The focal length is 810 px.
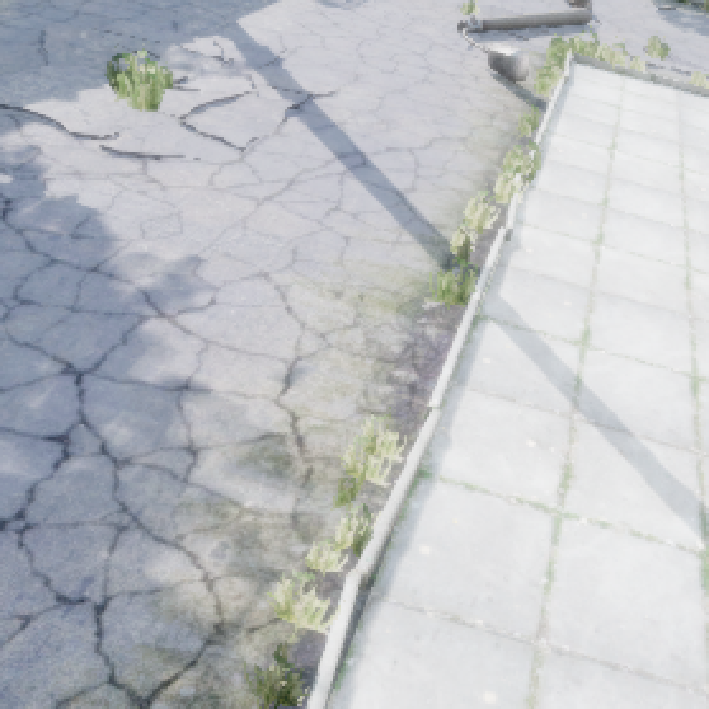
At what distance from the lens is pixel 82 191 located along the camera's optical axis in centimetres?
806

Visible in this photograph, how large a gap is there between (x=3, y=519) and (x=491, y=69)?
1044 centimetres

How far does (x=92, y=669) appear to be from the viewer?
446cm

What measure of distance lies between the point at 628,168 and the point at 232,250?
18.7 feet

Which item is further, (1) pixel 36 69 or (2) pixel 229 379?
(1) pixel 36 69

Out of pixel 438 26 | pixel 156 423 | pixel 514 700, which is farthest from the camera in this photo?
pixel 438 26

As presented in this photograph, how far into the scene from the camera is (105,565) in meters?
4.92

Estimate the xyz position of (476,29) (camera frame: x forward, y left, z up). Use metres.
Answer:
(14.21, -2.24, 6.00)

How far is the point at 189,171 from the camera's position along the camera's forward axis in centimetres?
865

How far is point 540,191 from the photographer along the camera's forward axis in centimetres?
936

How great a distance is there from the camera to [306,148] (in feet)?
31.0

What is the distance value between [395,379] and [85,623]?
8.65ft

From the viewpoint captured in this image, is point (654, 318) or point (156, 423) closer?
point (156, 423)

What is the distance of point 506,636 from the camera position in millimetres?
4712

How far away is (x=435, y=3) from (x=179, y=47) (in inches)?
262

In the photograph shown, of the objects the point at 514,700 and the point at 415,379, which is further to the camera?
the point at 415,379

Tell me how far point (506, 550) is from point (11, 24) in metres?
9.95

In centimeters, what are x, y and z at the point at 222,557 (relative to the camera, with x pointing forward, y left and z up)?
(500, 69, -111)

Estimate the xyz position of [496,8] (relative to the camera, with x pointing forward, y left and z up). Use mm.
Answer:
(16062, -2971, 7258)

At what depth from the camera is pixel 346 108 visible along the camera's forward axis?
10630 mm

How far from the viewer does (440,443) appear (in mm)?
5864

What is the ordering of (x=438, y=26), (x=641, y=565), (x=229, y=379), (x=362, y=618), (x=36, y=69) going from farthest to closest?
(x=438, y=26) > (x=36, y=69) > (x=229, y=379) > (x=641, y=565) > (x=362, y=618)

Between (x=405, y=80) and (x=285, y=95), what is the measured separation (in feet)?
7.15
